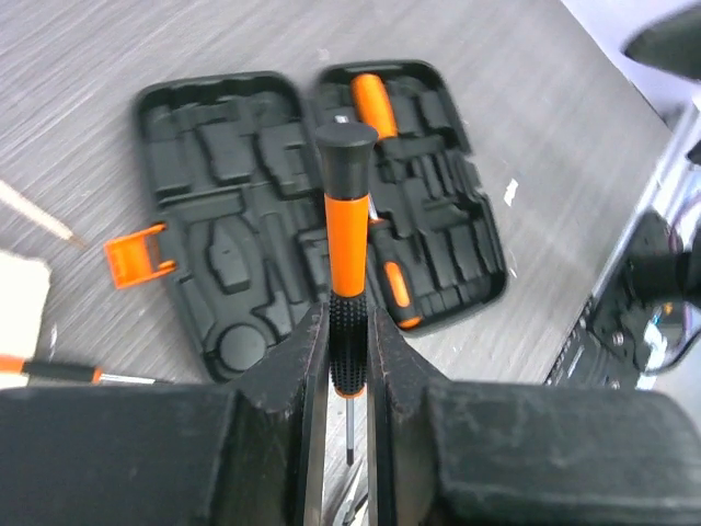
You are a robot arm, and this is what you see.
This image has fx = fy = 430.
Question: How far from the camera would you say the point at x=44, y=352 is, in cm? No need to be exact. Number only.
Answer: 30

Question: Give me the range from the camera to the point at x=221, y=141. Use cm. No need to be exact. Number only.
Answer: 34

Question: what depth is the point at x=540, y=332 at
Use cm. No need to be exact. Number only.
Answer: 46

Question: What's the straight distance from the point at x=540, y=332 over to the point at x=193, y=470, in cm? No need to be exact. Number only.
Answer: 48

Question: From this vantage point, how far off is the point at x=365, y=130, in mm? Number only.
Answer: 107

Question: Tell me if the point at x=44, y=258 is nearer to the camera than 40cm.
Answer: yes

